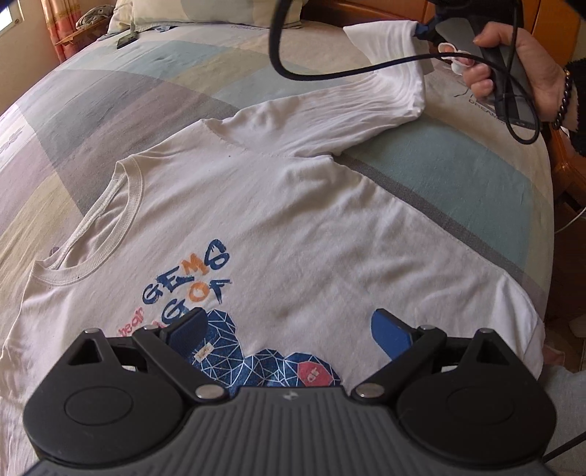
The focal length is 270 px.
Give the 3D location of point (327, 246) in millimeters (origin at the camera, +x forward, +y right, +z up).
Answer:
(228, 31, 1)

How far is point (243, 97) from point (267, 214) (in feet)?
0.713

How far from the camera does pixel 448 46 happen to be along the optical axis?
0.600ft

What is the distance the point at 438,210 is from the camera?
253 mm

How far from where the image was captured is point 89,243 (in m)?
0.228

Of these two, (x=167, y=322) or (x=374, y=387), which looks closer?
(x=374, y=387)

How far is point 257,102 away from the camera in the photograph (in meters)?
0.337

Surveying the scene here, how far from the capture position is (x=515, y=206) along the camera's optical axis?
0.260 m

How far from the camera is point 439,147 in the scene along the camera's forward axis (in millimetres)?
299

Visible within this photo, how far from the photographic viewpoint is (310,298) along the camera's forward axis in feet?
0.678

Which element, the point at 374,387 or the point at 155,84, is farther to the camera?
the point at 155,84

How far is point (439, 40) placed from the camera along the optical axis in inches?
8.23

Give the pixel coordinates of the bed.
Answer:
(110, 95)

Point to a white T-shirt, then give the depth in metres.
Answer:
[278,220], 0.237 metres

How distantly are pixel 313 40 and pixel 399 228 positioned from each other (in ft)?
1.609

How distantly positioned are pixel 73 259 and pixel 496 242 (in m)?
0.454

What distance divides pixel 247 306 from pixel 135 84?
46.9 cm

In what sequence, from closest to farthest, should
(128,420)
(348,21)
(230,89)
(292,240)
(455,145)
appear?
(128,420), (292,240), (455,145), (230,89), (348,21)

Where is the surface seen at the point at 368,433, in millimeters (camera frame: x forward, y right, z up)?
(46, 17, -39)
